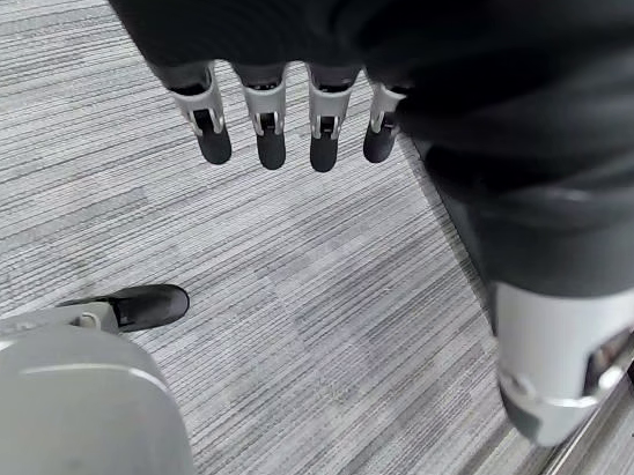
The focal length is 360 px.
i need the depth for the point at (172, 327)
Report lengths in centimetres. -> 59.1 centimetres
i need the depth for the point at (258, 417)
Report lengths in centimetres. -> 61.7 centimetres
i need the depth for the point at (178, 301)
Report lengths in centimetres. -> 58.2 centimetres
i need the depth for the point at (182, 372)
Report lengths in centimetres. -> 58.4 centimetres
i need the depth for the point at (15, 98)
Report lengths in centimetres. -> 56.6 centimetres
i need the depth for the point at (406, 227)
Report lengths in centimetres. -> 81.4 centimetres
